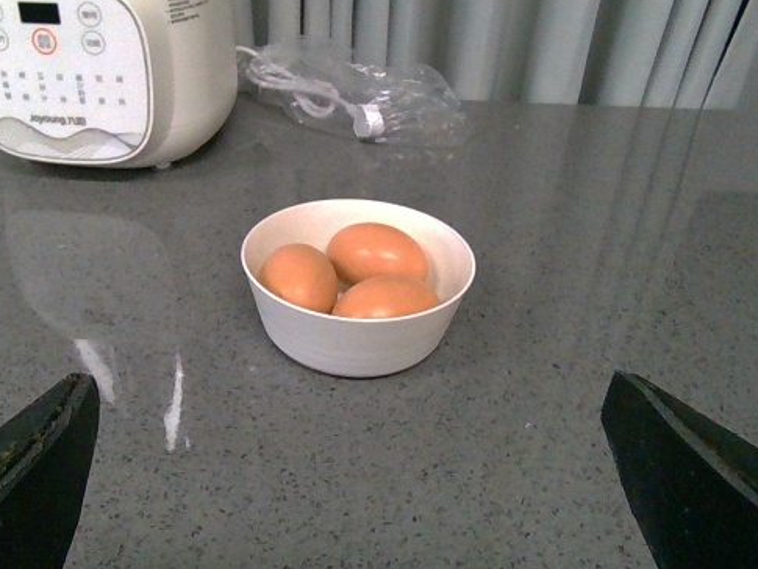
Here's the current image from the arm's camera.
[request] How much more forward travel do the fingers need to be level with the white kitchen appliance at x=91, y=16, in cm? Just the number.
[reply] 37.2
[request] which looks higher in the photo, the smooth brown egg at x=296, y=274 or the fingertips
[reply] The smooth brown egg at x=296, y=274
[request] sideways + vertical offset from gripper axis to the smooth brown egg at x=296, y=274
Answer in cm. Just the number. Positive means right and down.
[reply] -0.5, 9.6
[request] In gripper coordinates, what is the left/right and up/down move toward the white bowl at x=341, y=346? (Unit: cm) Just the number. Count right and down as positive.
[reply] 1.6, 11.1
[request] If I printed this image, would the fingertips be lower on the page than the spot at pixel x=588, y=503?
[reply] No
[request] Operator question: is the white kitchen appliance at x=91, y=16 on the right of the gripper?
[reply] No
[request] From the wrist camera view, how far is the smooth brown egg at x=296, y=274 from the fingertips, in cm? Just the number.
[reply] 21.2
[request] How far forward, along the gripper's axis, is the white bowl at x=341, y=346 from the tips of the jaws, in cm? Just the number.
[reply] 15.0
